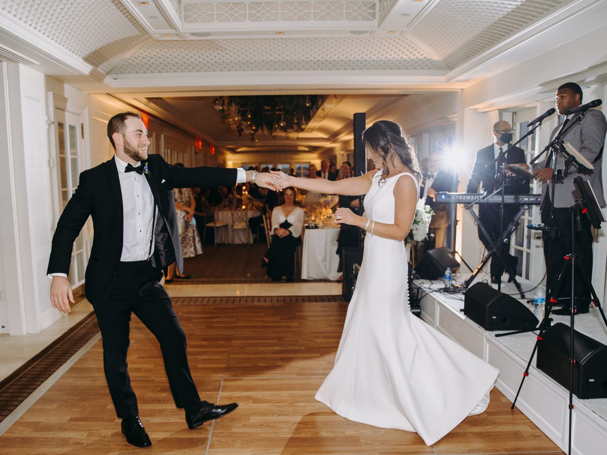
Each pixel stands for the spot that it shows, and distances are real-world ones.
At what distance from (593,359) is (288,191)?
4.74 metres

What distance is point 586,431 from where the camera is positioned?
2.46m

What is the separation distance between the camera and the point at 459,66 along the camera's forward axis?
17.3 ft

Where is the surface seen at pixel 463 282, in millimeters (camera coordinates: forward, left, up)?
(5148, -1761, -607)

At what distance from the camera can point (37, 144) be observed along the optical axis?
4.61 m

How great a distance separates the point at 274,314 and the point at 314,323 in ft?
1.76

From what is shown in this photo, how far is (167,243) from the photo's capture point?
2.62 metres

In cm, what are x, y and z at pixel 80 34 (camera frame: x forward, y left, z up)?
(433, 214, 186)

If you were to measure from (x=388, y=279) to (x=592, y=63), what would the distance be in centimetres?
264

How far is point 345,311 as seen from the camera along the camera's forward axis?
5.30 metres

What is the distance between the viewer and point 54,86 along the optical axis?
5.10 metres

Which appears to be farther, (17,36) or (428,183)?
(428,183)

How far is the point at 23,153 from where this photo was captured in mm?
4340

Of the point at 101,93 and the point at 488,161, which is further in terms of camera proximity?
the point at 101,93

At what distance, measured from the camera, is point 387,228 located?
268cm

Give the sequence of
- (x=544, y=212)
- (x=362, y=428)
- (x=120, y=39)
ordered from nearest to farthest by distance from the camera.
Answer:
(x=362, y=428) < (x=544, y=212) < (x=120, y=39)

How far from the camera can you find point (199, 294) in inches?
239

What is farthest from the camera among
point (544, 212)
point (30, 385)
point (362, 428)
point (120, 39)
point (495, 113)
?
point (495, 113)

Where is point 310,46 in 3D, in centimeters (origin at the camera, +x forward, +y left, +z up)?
(530, -8, 209)

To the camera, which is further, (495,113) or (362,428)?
(495,113)

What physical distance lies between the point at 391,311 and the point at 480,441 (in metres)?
0.88

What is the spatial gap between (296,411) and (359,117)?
3250 millimetres

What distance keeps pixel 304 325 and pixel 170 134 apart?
8.08 meters
